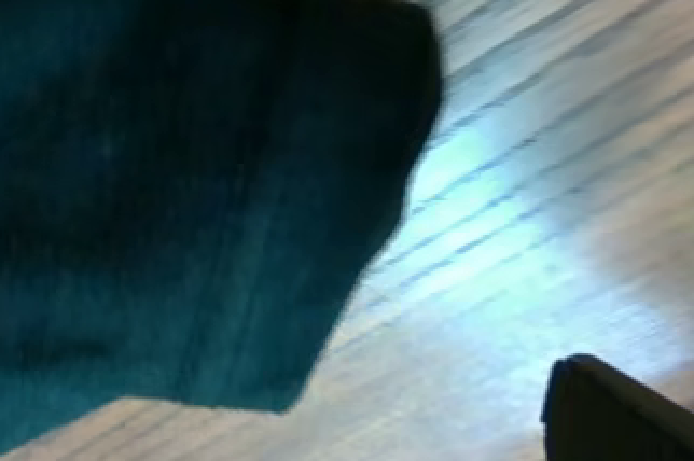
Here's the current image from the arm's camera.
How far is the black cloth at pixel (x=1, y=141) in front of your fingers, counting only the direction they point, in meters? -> Roughly 0.005m.
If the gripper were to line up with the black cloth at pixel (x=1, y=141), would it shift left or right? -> Left.
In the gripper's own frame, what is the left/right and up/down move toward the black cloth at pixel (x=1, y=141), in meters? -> 0.031m left and 0.035m up.
